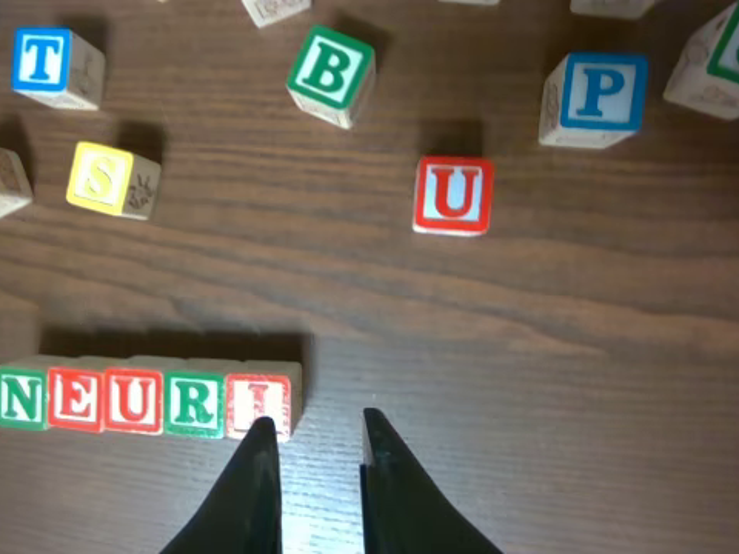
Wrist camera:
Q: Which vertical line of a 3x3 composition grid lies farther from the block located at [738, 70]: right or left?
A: left
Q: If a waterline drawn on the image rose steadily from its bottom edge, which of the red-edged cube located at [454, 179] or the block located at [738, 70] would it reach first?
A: the red-edged cube
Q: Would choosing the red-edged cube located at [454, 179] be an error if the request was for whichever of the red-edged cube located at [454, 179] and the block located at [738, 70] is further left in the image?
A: no
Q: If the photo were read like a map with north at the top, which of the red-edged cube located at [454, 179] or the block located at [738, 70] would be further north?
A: the block
